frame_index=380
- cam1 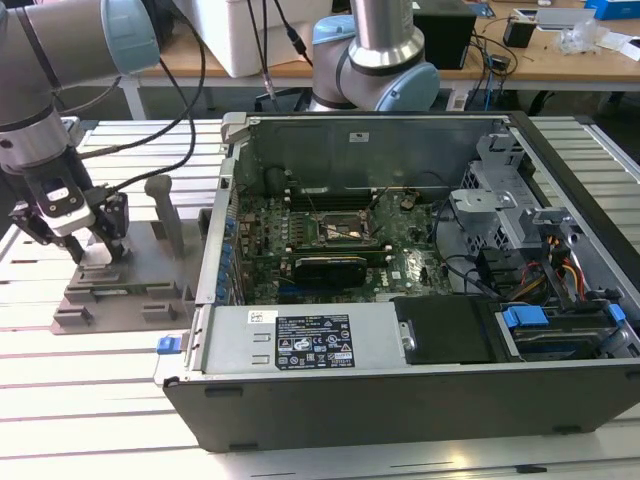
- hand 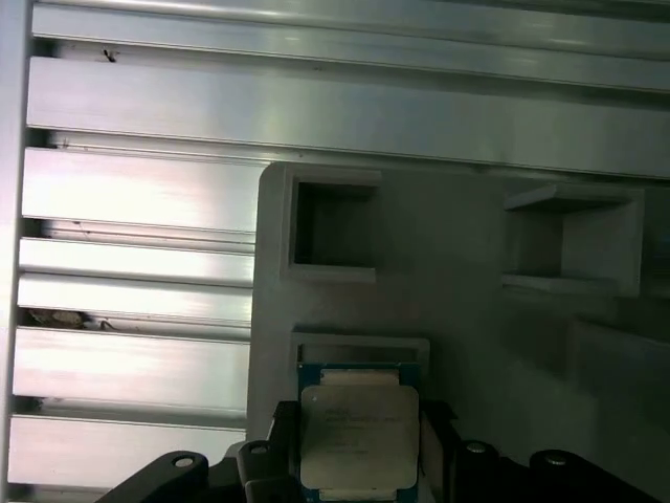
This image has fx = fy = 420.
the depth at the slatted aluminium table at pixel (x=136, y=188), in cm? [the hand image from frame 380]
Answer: About 18.3 centimetres
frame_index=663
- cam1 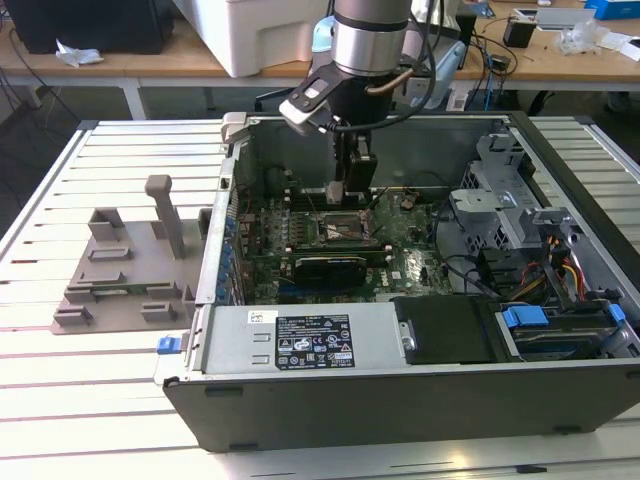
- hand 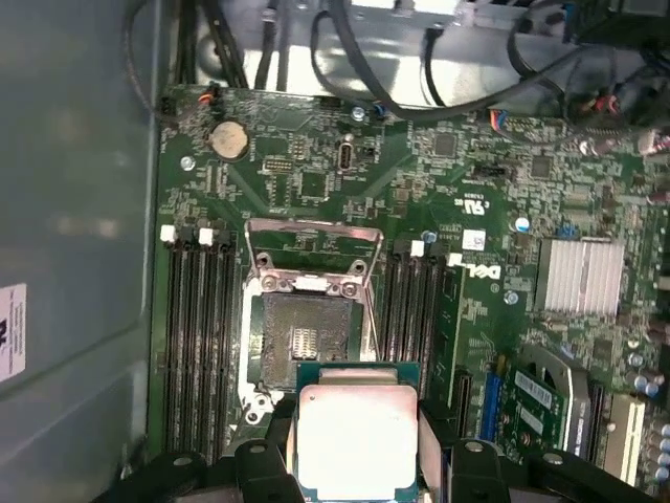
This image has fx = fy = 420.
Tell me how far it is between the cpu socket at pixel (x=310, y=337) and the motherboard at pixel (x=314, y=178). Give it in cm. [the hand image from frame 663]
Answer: About 9.3 centimetres
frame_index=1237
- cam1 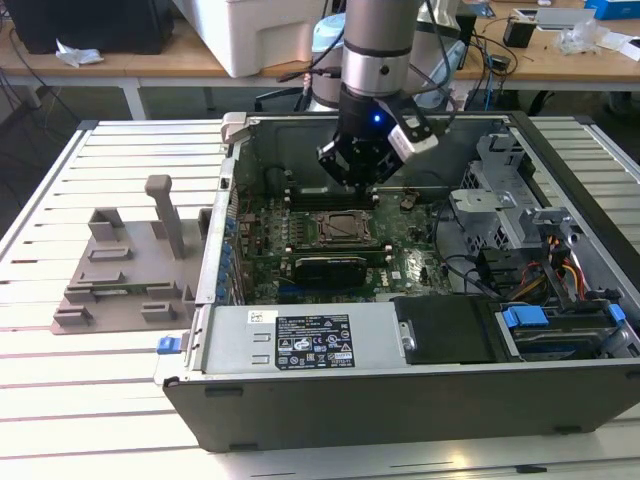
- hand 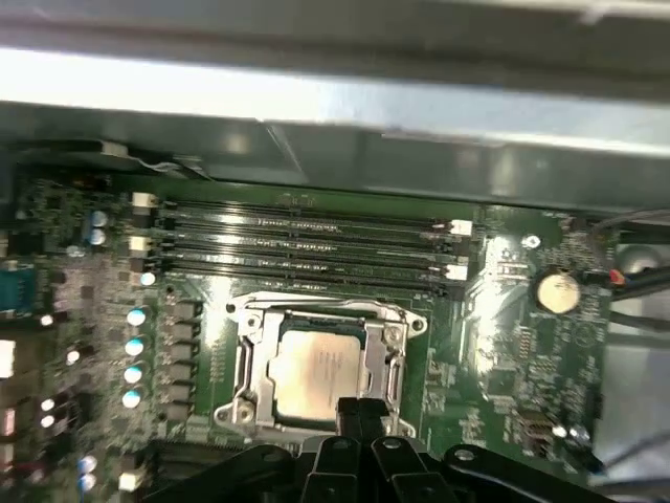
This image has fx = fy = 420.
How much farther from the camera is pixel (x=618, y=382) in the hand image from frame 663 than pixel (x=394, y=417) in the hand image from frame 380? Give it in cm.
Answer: 10.7 centimetres
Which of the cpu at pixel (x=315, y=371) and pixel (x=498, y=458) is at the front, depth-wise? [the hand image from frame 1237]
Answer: Pixel (x=498, y=458)
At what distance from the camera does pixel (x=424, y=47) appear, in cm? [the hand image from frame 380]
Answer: About 18.5 centimetres
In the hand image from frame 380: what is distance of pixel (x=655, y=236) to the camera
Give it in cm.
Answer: About 18.3 centimetres
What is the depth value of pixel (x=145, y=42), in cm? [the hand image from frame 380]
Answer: About 18.2 centimetres
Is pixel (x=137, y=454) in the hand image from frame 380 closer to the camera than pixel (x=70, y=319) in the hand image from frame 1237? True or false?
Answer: True
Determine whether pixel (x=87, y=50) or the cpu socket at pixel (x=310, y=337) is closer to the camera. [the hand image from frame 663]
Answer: Pixel (x=87, y=50)
